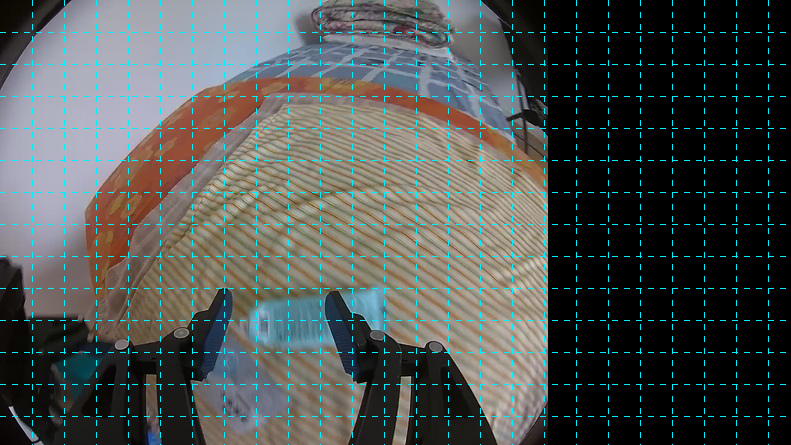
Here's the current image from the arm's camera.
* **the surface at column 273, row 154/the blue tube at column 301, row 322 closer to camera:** The blue tube at column 301, row 322.
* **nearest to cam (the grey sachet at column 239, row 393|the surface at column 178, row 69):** The grey sachet at column 239, row 393.
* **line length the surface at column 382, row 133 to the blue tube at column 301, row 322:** 23.2cm.
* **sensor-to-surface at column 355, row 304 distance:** 13.8cm.
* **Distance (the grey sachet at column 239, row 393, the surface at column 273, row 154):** 25.1cm.
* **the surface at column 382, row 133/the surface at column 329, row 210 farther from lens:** The surface at column 382, row 133.
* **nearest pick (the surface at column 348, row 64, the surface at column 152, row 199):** The surface at column 152, row 199.
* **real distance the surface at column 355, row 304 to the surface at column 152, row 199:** 34.3cm.
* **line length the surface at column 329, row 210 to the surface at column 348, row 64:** 62.9cm.
